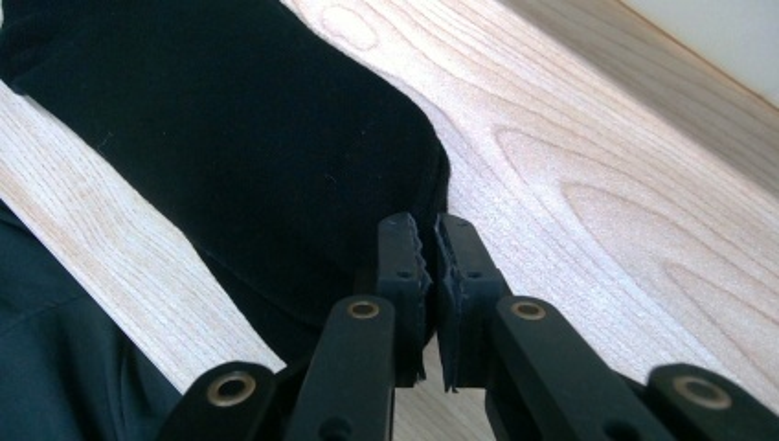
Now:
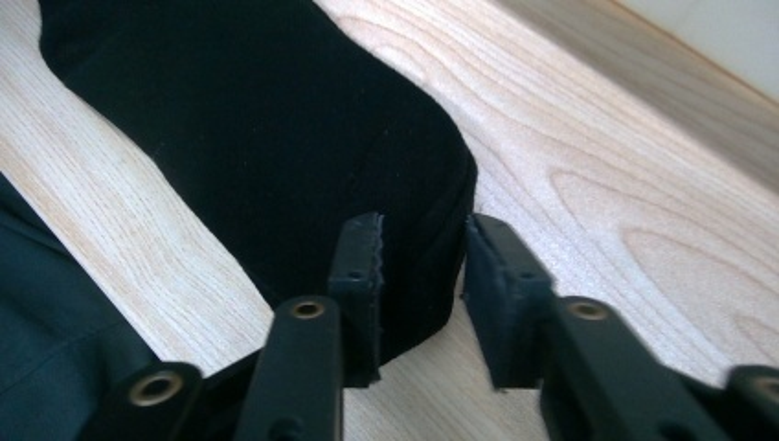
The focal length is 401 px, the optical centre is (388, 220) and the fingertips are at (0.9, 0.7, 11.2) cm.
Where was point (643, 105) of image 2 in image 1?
[586, 64]
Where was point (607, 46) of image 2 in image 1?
[552, 7]
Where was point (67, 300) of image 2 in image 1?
[24, 273]
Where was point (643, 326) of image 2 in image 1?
[581, 275]
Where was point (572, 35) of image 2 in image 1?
out of view
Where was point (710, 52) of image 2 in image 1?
[646, 11]
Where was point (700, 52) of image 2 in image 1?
[638, 12]
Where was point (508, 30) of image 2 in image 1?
out of view
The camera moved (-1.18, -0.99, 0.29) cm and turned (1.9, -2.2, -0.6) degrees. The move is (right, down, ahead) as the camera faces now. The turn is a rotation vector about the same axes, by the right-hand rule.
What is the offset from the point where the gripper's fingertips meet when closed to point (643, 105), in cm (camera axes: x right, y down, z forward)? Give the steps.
Match in image 1: (586, 64)
Lens distortion: small
Corrected for the turn = (586, 64) rotated by (-1.9, 2.2, 0.6) degrees = (605, 78)
Disparity in x = 605 - 643 = -38 px
Pixels from centre = 605 - 388 = 217 px
Depth = (focal length * move right - pixels from centre * move ahead) / disparity = (401 * (-1.18) - 217 * 0.29) / (-38) = (-473.18 - 62.93) / (-38) = -536.11 / (-38) = 14.1 cm
Right of the camera = (x - centre x) * depth / focal length = (643 - 388) * 14.1 / 401 = 9.0 cm
Down from the camera = (y - centre y) * depth / focal length = (105 - 220) * 14.1 / 401 = -4.0 cm
Offset = (right, down, depth) - fingertips = (9.0, -4.0, 14.1) - (0.9, 0.7, 11.2) = (8.1, -4.7, 2.9) cm
Between the fingers? no
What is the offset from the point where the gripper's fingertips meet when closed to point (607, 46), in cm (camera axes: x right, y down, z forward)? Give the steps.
Match in image 1: (552, 7)
Lens distortion: small
Corrected for the turn = (552, 7) rotated by (-1.9, 2.2, 0.6) degrees = (569, 22)
Disparity in x = 569 - 607 = -38 px
Pixels from centre = 569 - 388 = 181 px
Depth = (focal length * move right - pixels from centre * move ahead) / disparity = (401 * (-1.18) - 181 * 0.29) / (-38) = (-473.18 - 52.49) / (-38) = -525.67 / (-38) = 13.8 cm
Right of the camera = (x - centre x) * depth / focal length = (607 - 388) * 13.8 / 401 = 7.5 cm
Down from the camera = (y - centre y) * depth / focal length = (46 - 220) * 13.8 / 401 = -6.0 cm
Offset = (right, down, depth) - fingertips = (7.5, -6.0, 13.8) - (0.9, 0.7, 11.2) = (6.6, -6.7, 2.6) cm
Between the fingers? no
